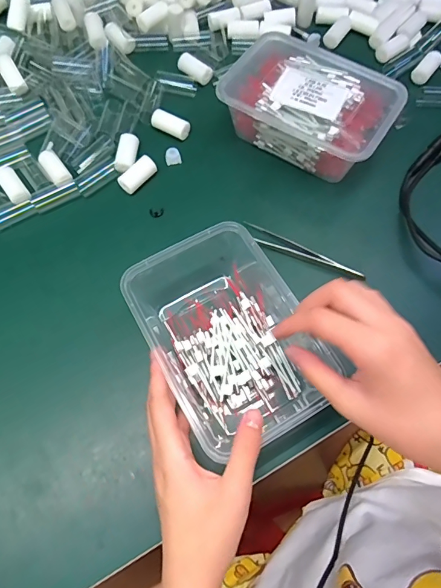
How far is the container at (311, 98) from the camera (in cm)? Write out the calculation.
Edge pixels: (230, 66), (381, 141)
Physical span ≈ 18.1 cm
Span in the image = √((381 - 230)² + (141 - 66)²) = 169 px
Focal length ≈ 410 px
Distance = focal length × physical span / span in the image = 410 × 18.1 / 169 = 43.9 cm
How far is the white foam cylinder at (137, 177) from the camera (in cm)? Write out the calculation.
Edge pixels: (122, 189), (153, 161)
Physical span ≈ 4.5 cm
Span in the image = √((153 - 122)² + (189 - 161)²) = 42 px
Distance = focal length × physical span / span in the image = 410 × 4.5 / 42 = 43.9 cm
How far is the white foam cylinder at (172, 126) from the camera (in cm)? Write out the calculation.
Edge pixels: (151, 116), (189, 133)
Physical span ≈ 4.8 cm
Span in the image = √((189 - 151)² + (133 - 116)²) = 42 px
Distance = focal length × physical span / span in the image = 410 × 4.8 / 42 = 46.9 cm
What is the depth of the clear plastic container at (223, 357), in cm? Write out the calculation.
Edge pixels: (180, 242), (281, 436)
Physical span ≈ 18.7 cm
Span in the image = √((281 - 180)² + (436 - 242)²) = 219 px
Distance = focal length × physical span / span in the image = 410 × 18.7 / 219 = 35.0 cm
